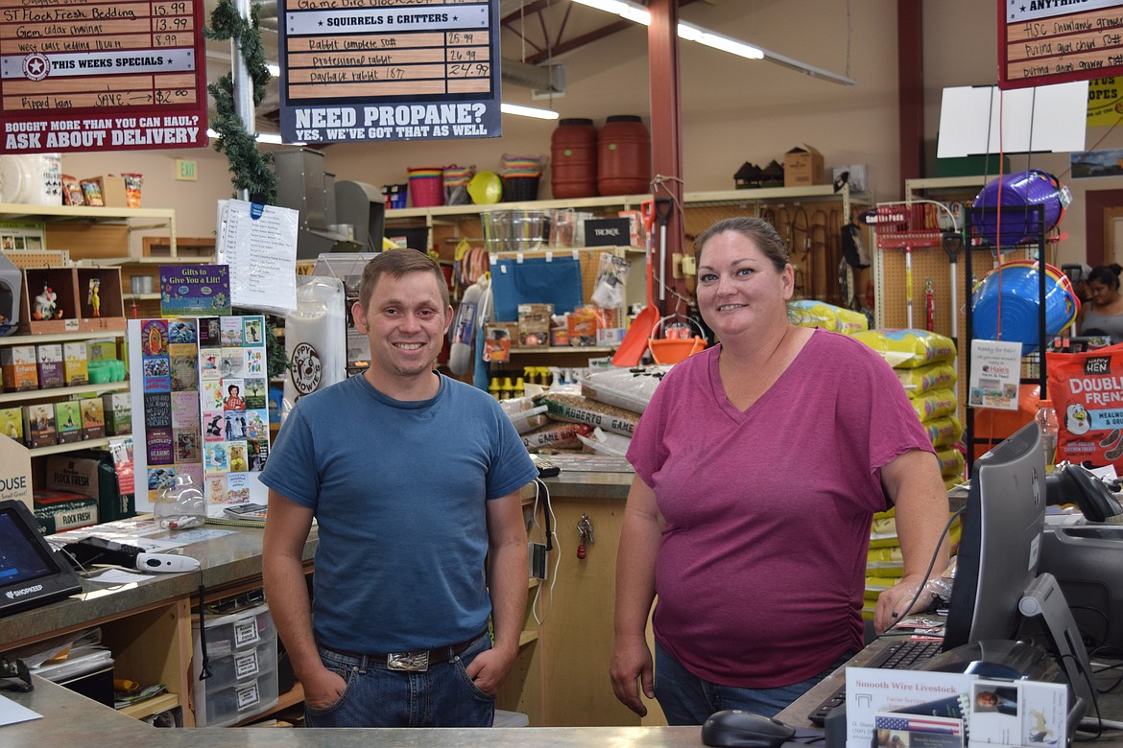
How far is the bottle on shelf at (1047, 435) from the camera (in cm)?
484.8
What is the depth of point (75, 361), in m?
7.242
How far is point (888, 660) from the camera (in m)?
1.880
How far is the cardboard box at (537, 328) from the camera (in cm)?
880.5
